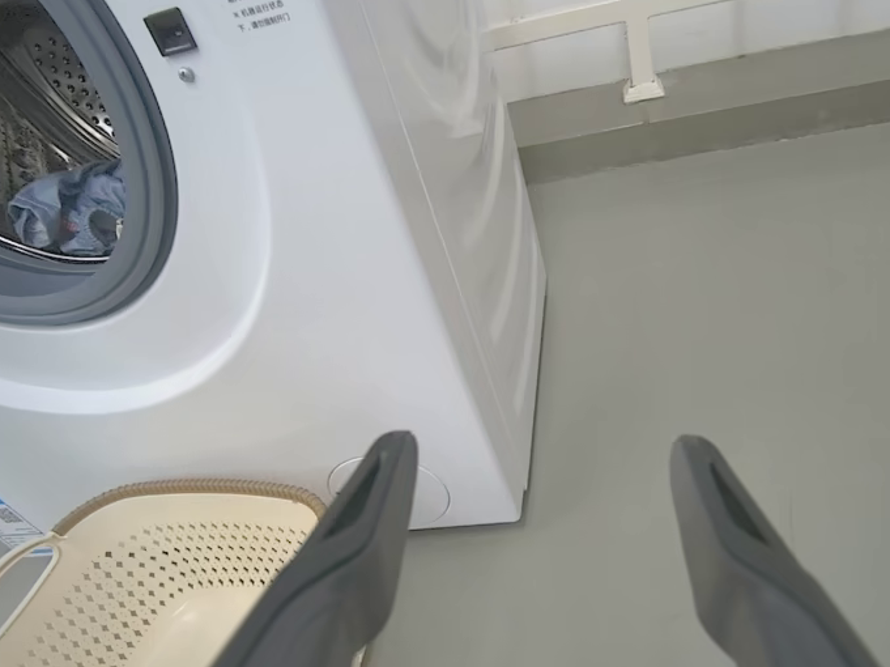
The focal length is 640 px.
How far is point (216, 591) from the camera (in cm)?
60.3
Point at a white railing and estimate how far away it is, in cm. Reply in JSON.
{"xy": [643, 3], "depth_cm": 102.6}
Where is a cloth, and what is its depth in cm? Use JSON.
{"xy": [68, 208], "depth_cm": 51.4}
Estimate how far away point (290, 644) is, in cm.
6.2
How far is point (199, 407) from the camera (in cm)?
49.9
